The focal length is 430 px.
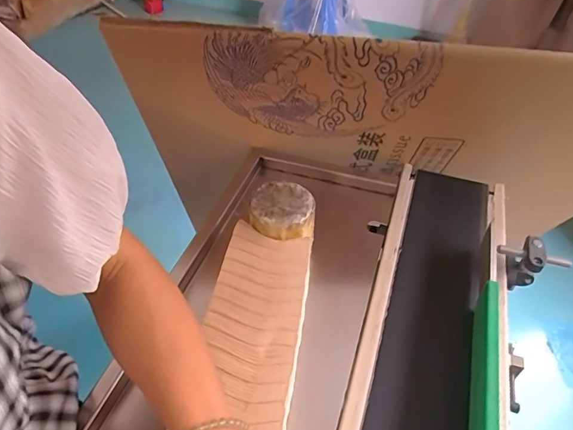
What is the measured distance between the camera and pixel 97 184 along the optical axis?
11.20 inches

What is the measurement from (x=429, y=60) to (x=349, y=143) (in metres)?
0.226

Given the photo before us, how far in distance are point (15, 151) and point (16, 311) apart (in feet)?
0.405

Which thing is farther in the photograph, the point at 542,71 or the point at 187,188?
the point at 187,188

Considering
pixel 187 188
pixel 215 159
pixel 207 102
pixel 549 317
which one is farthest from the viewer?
pixel 549 317

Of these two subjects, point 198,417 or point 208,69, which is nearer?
point 198,417

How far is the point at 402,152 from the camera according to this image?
2.334 feet

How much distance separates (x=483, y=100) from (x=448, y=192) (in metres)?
0.166

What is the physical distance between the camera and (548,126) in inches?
24.65

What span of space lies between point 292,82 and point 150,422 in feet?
1.694

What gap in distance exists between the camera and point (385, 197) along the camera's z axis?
677 millimetres

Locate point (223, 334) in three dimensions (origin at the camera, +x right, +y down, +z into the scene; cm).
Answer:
(-6.4, 12.1, 43.1)

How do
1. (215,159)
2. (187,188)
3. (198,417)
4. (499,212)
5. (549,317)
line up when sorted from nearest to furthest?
(198,417), (499,212), (215,159), (187,188), (549,317)

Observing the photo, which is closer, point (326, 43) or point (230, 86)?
point (326, 43)

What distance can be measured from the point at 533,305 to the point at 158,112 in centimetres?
160.0

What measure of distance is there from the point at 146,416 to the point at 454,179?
0.608 metres

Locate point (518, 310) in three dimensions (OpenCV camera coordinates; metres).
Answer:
(0.900, 0.372, 1.668)

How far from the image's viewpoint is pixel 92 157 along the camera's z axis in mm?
282

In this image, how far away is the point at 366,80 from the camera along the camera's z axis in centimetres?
55.8

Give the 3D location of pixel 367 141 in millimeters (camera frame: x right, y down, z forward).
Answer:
(131, -119, 691)

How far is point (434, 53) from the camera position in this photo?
1.598ft

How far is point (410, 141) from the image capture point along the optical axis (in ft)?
2.230

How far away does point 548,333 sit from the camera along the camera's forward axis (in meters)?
1.625
